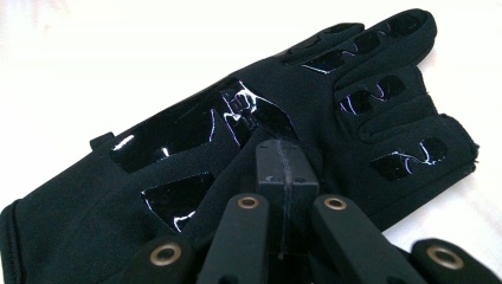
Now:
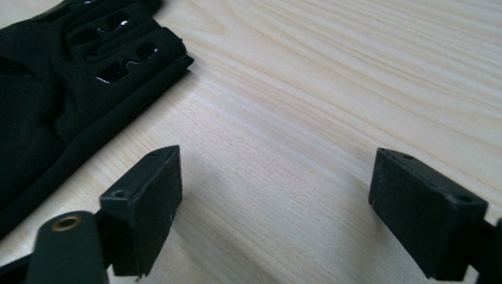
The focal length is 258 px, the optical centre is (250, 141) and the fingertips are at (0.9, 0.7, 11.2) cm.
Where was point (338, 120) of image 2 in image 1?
out of view
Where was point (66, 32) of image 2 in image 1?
[336, 89]
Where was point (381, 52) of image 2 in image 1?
out of view
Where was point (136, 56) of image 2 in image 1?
[420, 152]
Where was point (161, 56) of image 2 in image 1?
[448, 162]
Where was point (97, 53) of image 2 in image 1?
[369, 130]
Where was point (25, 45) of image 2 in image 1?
[294, 96]
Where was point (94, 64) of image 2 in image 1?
[367, 145]
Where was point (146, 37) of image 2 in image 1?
[428, 125]
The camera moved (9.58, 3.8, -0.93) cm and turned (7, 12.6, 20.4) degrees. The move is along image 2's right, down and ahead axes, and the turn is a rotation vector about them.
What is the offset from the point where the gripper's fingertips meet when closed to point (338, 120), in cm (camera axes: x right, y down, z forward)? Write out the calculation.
Match in image 1: out of view, so can't triangulate
Depth by eye ≈ 12.1 cm
Right of the camera = (x - centre x) × depth / focal length = (338 - 250) × 12.1 / 258 = 4.1 cm
Down from the camera = (y - centre y) × depth / focal length = (120 - 141) × 12.1 / 258 = -1.0 cm
Offset = (right, down, depth) - fingertips = (4.1, -1.0, 12.1) - (0.9, 0.7, 11.2) = (3.2, -1.7, 0.9) cm
Between the fingers? maybe
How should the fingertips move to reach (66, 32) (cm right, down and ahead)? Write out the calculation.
Match in image 1: (336, 89)
Lens distortion: small
With the camera's turn undone = (336, 89) rotated by (-7, -12.6, -20.4) degrees = (260, 107)
Disparity in x = 260 - 66 = 194 px
Pixels from centre = 260 - 250 = 10 px
Depth = (focal length × move right - pixels from centre × move ahead) / disparity = (258 × 9.58 - 10 × (-0.93)) / 194 = (2471.64 - (-9.3)) / 194 = 2480.94 / 194 = 12.8 cm
Right of the camera = (x - centre x) × depth / focal length = (66 - 250) × 12.8 / 258 = -9.1 cm
Down from the camera = (y - centre y) × depth / focal length = (32 - 141) × 12.8 / 258 = -5.4 cm
Offset = (right, down, depth) - fingertips = (-9.1, -5.4, 12.8) - (0.9, 0.7, 11.2) = (-10.0, -6.1, 1.6) cm
Between the fingers? no
